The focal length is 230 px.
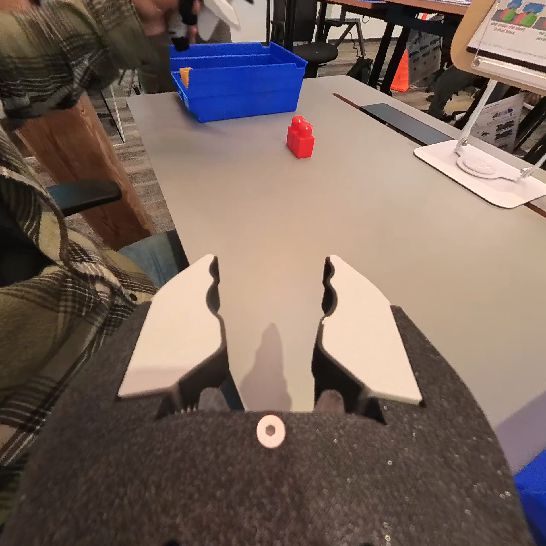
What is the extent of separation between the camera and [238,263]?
30.7cm

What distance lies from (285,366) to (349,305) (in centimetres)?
16.5

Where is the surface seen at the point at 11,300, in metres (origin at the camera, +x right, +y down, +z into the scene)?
(-0.181, 0.019, 0.158)

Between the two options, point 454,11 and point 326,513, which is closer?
point 326,513

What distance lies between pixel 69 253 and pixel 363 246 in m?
0.38

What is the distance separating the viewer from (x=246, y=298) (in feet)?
0.91

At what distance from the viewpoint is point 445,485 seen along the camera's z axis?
0.04 meters

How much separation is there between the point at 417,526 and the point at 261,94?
697 millimetres

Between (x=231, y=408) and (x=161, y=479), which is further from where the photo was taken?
(x=231, y=408)

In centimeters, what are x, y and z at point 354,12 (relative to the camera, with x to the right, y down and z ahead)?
(75.2, -240.9, 211.5)

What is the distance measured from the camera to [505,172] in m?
0.47

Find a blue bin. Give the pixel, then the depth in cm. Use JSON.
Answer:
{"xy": [239, 85], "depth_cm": 51.6}

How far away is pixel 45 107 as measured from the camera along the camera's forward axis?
382 mm

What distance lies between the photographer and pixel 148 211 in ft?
4.64

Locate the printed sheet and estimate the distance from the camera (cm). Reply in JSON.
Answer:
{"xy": [511, 26], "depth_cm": 35.5}

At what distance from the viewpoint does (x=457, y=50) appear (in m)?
0.41

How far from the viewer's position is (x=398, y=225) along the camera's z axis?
368 mm

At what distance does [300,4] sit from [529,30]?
8.738ft

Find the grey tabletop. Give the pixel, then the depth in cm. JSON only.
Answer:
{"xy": [295, 221], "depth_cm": 36.2}

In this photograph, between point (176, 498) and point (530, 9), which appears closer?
point (176, 498)
